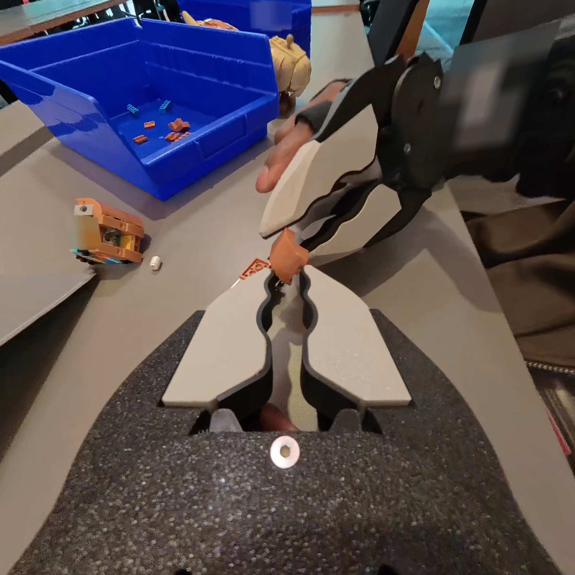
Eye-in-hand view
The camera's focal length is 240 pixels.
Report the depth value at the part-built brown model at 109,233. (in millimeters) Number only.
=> 208
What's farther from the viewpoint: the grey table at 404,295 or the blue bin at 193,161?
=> blue bin
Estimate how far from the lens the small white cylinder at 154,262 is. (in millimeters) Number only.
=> 216
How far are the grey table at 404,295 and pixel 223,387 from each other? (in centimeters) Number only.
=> 17.0
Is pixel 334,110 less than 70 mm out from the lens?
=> no
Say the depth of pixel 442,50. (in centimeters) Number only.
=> 326.2
